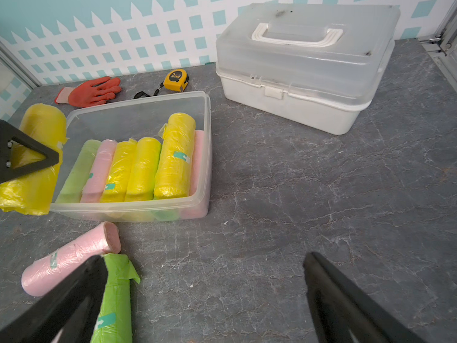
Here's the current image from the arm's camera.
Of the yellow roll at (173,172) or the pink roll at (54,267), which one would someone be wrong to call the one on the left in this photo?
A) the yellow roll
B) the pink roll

A

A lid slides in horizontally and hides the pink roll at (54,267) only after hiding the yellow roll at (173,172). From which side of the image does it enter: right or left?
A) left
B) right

B

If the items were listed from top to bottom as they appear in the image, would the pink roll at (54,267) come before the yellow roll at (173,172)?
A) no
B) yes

A

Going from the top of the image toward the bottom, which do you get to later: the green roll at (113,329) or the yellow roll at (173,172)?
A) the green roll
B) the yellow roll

A

